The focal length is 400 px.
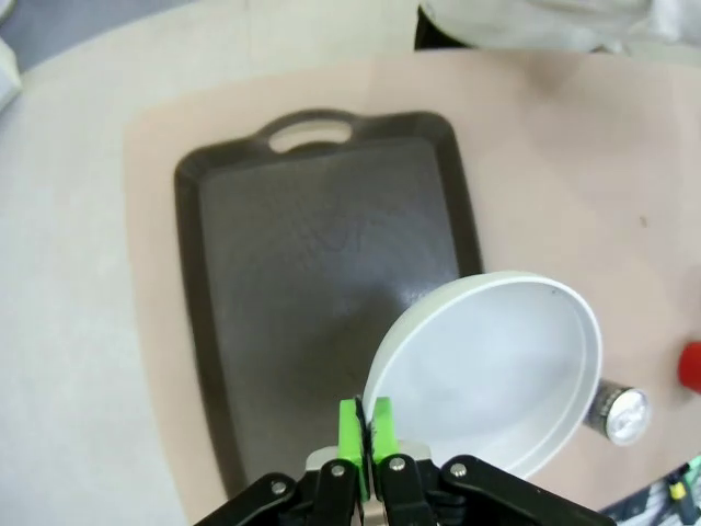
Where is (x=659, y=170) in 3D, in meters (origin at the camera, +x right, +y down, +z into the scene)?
(0.467, -0.148, 0.436)

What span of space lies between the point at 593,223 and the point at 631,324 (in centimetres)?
14.5

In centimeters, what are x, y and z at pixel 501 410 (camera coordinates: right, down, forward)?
(7.6, 6.6, 17.1)

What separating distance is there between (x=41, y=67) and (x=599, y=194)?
5.885 ft

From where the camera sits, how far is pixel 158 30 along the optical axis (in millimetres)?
1133

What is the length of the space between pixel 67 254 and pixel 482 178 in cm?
119.9

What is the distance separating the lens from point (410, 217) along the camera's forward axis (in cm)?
39.3

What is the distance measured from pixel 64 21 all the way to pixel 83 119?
1.742 ft

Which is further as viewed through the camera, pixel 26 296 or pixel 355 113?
pixel 26 296

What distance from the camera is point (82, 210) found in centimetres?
107.8

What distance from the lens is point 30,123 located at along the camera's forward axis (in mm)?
1073

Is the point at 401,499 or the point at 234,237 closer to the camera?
the point at 401,499

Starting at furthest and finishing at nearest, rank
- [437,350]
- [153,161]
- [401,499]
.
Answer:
[153,161], [437,350], [401,499]

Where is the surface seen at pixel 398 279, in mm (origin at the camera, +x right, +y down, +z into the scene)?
(56, 8, 390)

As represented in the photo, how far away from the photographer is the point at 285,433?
0.378 meters

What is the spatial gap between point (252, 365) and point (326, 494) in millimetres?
301

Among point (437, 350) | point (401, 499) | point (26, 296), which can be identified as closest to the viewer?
point (401, 499)

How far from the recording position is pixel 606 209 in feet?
1.401

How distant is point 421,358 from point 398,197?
0.257m

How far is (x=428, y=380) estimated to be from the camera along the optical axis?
165mm

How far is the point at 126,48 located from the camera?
112.3 cm

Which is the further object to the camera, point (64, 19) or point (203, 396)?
point (64, 19)

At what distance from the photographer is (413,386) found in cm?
16.5
